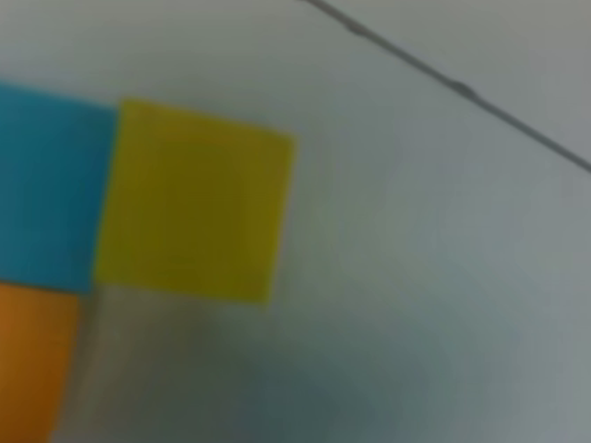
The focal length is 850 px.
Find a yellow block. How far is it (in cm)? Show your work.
Pixel: (176, 208)
Opposite edges: (180, 292), (209, 117)
Span in the image = sqrt((209 - 180)^2 + (292 - 117)^2) = 177 px
Real span ≈ 4.1 cm
Distance = focal length * real span / span in the image = 850 * 4.1 / 177 = 19.7 cm
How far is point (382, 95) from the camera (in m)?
0.250
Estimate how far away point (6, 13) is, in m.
0.214
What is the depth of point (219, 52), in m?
0.233
